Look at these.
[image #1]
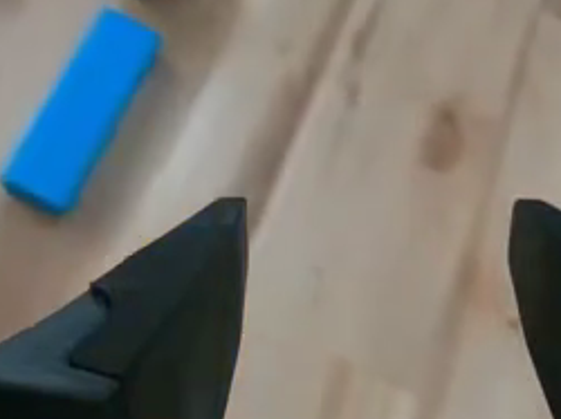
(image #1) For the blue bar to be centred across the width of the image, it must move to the right.
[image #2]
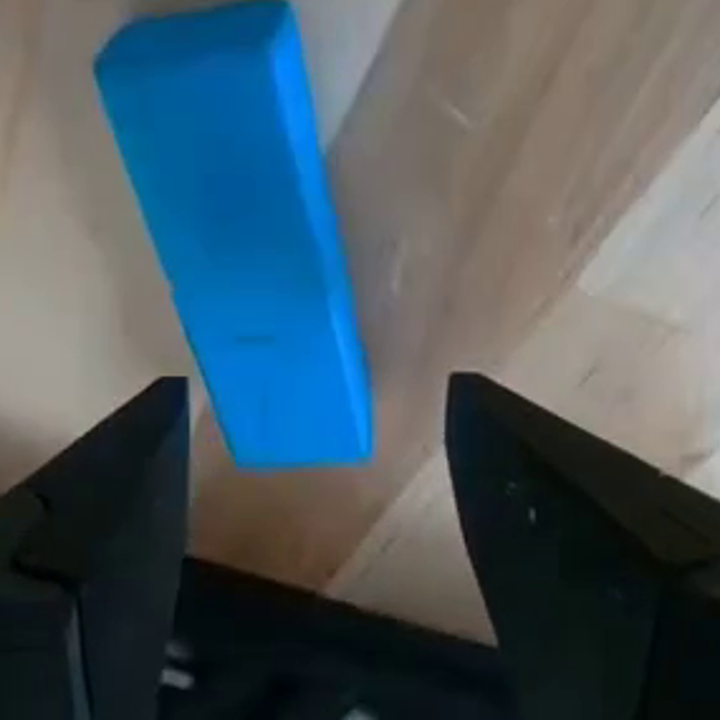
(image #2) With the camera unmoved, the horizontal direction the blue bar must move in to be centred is right.
